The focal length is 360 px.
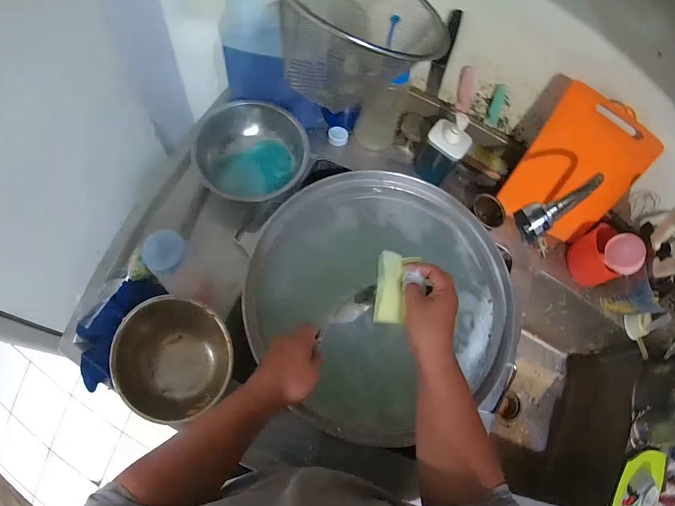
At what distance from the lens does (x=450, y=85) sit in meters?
0.629

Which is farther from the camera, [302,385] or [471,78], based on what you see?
[471,78]

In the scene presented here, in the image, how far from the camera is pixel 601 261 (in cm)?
61.0

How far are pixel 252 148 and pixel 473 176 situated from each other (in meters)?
0.460

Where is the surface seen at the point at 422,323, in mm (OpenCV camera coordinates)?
(111, 89, 453)

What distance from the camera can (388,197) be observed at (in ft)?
2.277

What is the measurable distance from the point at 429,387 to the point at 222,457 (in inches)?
10.28

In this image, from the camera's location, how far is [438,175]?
2.403 ft

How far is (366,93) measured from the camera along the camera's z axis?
26.03 inches

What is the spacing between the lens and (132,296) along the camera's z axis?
0.515 m

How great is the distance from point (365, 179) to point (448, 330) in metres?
0.339

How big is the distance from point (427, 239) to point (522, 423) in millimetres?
661

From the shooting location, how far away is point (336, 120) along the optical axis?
0.730 meters

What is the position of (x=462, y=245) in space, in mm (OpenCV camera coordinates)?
(244, -18, 678)

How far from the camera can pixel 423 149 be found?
712mm

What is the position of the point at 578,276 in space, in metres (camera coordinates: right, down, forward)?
(0.552, 0.035, 0.690)

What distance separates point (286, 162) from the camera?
0.678 m

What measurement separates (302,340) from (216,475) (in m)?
0.222

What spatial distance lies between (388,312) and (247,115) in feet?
1.416
